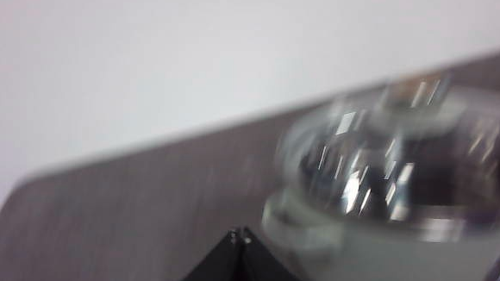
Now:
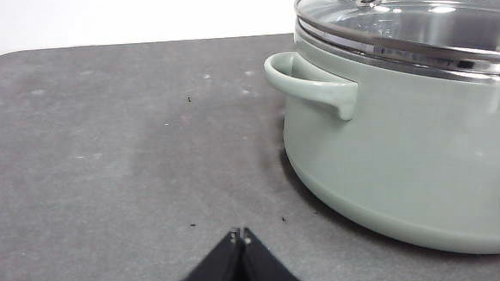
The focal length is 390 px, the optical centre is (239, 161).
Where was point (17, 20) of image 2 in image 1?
[34, 140]
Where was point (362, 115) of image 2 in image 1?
[346, 256]
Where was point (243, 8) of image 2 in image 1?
[234, 95]
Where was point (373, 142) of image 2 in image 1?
[359, 277]
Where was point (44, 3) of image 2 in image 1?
[57, 123]
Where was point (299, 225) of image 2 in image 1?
out of view
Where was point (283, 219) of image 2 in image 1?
out of view
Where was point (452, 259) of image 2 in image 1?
out of view
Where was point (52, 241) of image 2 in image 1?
out of view
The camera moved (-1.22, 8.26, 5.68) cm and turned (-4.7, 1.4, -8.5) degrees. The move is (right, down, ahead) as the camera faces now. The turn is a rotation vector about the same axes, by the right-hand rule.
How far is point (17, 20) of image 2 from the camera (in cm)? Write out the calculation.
In image 1: (34, 140)
Lens distortion: small
With the camera's turn undone = (34, 140) rotated by (4.7, -1.4, 8.5) degrees = (27, 76)
Shift in y = 76 - 20 = 56 px
Pixels from centre = 76 - 161 = -85 px
Depth = (focal length * move down - pixels from centre * move ahead) / shift = (390 * 8.26 - (-85) * 5.68) / 56 = (3221.4 - (-482.8)) / 56 = 3704.2 / 56 = 66.1 cm
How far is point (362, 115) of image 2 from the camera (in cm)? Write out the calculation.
In image 1: (346, 256)
Lens distortion: small
With the camera's turn undone = (346, 256) rotated by (4.7, -1.4, 8.5) degrees = (322, 236)
Shift in y = 236 - 115 = 121 px
Pixels from centre = 236 - 161 = 75 px
Depth = (focal length * move down - pixels from centre * move ahead) / shift = (390 * 8.26 - 75 * 5.68) / 121 = (3221.4 - 426) / 121 = 2795.4 / 121 = 23.1 cm
